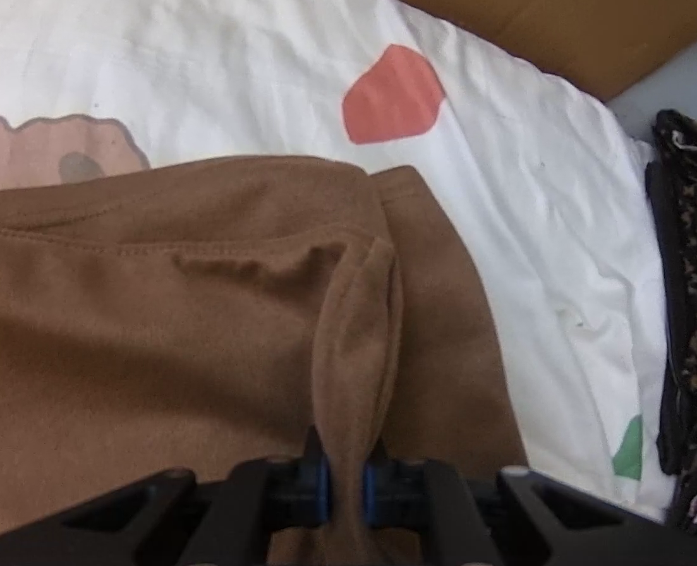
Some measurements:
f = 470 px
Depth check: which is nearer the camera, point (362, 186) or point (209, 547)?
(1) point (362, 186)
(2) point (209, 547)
(2) point (209, 547)
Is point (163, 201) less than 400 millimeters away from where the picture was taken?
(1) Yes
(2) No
(1) Yes
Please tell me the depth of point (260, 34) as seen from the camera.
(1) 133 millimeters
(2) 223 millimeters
(2) 223 millimeters
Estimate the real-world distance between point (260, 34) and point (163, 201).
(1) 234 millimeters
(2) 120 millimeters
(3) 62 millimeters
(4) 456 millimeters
(2) 120 millimeters
